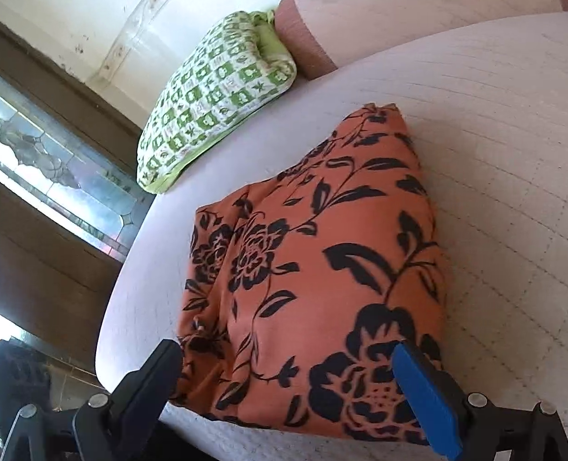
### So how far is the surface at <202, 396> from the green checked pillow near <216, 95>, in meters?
0.564 m.

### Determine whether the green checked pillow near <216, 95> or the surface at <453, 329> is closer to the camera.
The surface at <453, 329>.

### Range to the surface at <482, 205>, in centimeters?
18.2 cm.

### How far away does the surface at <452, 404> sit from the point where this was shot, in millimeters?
60 mm.

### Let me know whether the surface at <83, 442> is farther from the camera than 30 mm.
Yes.

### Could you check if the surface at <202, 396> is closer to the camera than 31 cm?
Yes.

